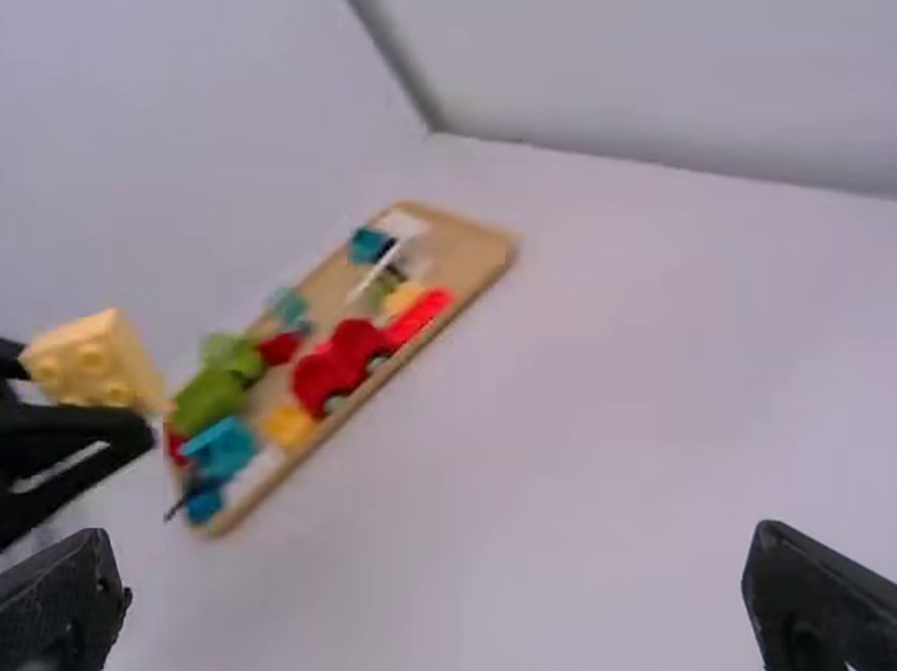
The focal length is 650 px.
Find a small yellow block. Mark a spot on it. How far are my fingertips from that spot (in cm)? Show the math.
Where the fingertips would meet: pixel (433, 561), depth ≈ 9.5 cm
Small yellow block: pixel (285, 425), depth ≈ 55.7 cm
Ahead = object depth − fingertip depth = 55.7 − 9.5 = 46.2 cm
Right of the fingertips ≈ -12.4 cm
Down from the fingertips ≈ 5.1 cm
Straight-line distance = √(ahead² + right² + down²) = √(46.2² + (-12.4)² + 5.1²) = 48.1 cm
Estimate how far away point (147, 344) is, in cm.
81.2
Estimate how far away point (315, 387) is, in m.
0.558
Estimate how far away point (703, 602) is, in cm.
29.4
